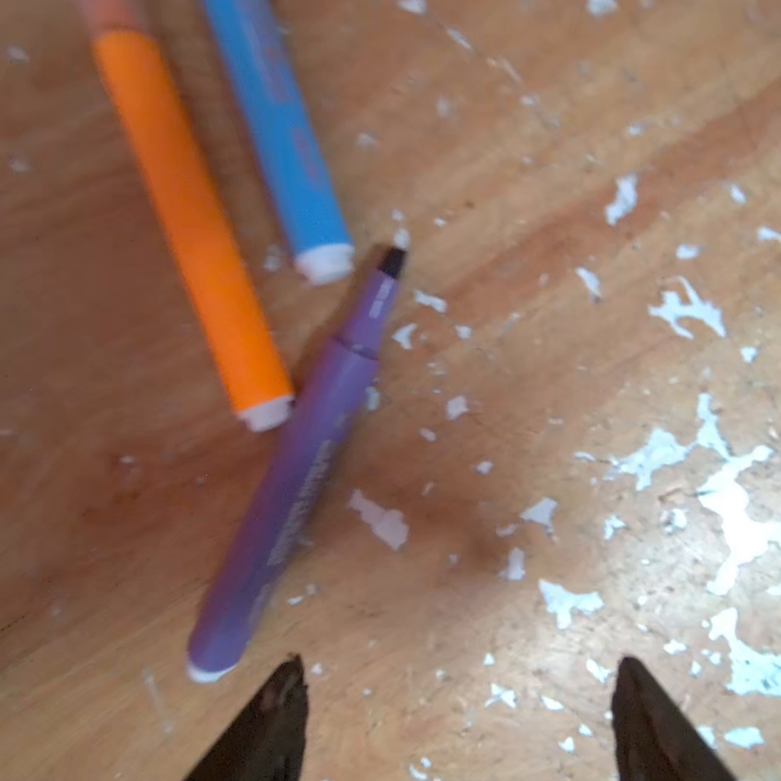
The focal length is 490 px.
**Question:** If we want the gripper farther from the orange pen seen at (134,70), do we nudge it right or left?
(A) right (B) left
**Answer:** A

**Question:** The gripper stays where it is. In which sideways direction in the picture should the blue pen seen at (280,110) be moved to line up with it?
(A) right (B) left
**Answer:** A

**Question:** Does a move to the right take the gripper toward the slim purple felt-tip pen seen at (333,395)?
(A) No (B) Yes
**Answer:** A

